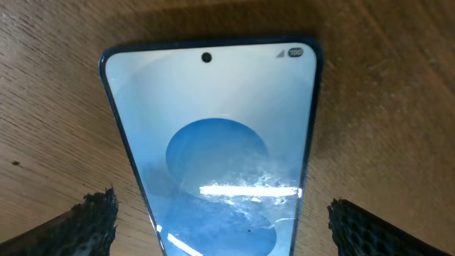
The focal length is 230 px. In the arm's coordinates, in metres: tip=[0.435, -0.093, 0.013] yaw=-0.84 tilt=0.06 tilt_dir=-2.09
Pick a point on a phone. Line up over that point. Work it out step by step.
Phone: pixel (212, 99)
Spot straight below the gripper: (225, 184)
Gap right in the picture ≈ -0.005 m
Gap up in the picture ≈ 0.044 m
Picture right, in the arm's axes = (cos(yaw), sin(yaw)) = (cos(-0.84), sin(-0.84)) = (0.667, -0.745)
Picture up, in the arm's axes = (-sin(yaw), cos(yaw)) = (0.745, 0.667)
Move = gap right × picture right + gap up × picture up = -0.005 × (0.667, -0.745) + 0.044 × (0.745, 0.667) = (0.029, 0.033) m
Target = tip + move = (0.435, -0.093) + (0.029, 0.033) = (0.464, -0.060) m
Distance to move = √(0.029² + 0.033²) = 0.044 m
Lined up already (within 0.02 m)? 0.044 ≥ 0.02, so no
